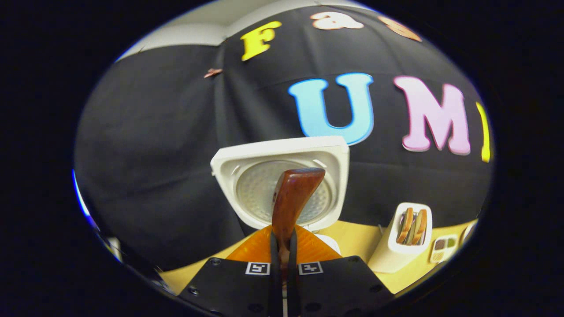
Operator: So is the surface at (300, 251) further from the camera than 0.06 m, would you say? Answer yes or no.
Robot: Yes.
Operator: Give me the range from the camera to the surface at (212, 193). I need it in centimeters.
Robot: 88.5
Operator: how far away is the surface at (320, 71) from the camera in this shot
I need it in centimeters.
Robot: 46.5
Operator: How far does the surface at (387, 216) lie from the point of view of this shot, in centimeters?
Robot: 51.3
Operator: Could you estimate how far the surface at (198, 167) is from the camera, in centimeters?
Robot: 84.9
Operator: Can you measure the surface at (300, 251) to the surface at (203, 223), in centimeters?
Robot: 98.3
